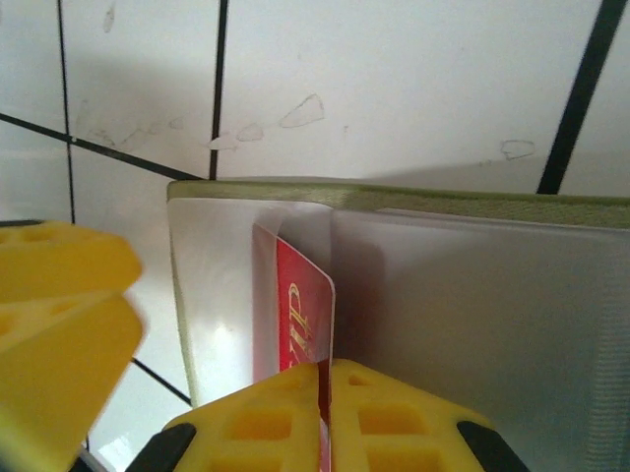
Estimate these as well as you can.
1. Work out how far the spot at pixel (105, 236) is from the card holder located at (472, 285). Roughly is fine.
11 cm
2. how far away is the credit card located at (300, 296) from the spot at pixel (424, 47)
Roughly is fine.
7 cm
3. Please report the distance between the lens and the credit card located at (300, 296). Roughly is fine.
10 cm
4. Estimate depth: the card holder located at (472, 285). Roughly is fine.
9 cm
5. How far from the camera would you say the spot at pixel (424, 47) is? Roughly is fine.
9 cm
